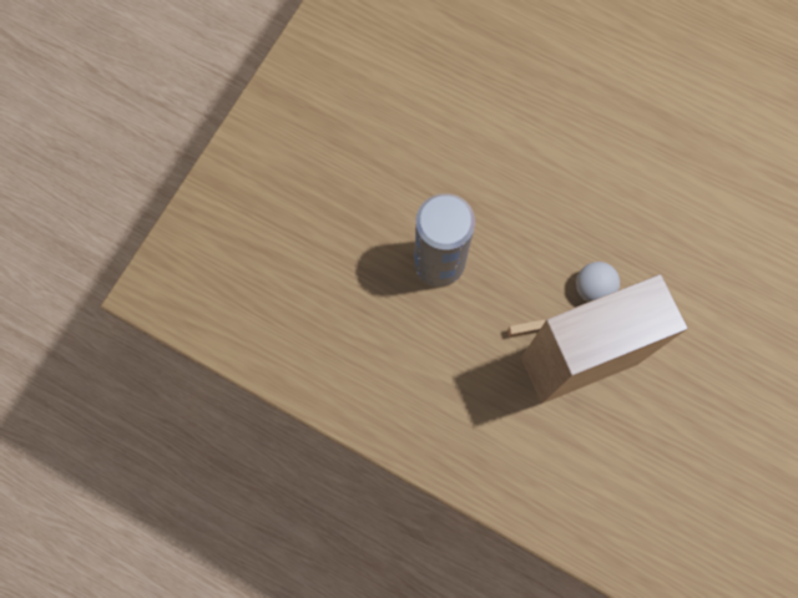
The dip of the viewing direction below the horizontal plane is 75°.
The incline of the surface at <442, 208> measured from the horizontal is 0°.
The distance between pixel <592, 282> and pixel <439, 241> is 18.1 centimetres.
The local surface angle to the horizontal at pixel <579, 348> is 0°.
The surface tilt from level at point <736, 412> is 0°.
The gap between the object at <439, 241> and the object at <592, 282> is 11.2 centimetres.
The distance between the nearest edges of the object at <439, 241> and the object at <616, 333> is 10.1 centimetres.
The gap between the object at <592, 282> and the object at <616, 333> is 1.6 centimetres.
